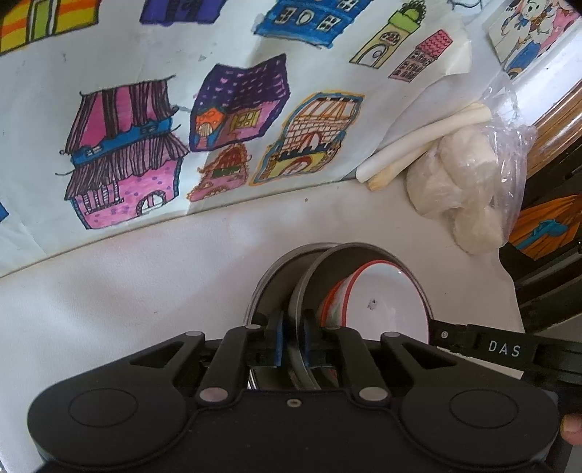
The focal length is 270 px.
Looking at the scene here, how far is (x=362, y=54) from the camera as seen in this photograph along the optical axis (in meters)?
0.138

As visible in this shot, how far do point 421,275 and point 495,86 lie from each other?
0.978ft

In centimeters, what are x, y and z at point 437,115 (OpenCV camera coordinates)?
(18.3, -17.2, 28.0)

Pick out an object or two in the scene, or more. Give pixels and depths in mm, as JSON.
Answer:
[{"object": "white table", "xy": [127, 291], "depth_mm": 163}, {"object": "outer steel bowl", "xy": [273, 280], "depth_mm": 181}]

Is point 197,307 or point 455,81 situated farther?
point 455,81

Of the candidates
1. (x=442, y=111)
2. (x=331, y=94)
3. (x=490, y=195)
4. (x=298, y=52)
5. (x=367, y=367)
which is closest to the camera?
(x=367, y=367)

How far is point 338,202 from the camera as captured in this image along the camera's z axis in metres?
0.293

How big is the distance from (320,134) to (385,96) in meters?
0.069

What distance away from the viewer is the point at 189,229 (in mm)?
204

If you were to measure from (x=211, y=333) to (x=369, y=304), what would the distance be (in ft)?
0.368

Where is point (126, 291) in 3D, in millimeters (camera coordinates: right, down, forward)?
(-116, 28, 162)

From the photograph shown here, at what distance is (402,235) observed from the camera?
12.75 inches

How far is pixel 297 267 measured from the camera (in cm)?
19.3

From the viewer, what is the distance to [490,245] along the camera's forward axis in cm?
34.2

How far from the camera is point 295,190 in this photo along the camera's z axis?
27.1 centimetres

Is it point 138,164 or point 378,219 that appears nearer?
point 138,164

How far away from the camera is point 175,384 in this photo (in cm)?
6.2

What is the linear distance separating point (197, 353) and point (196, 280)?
0.113 meters
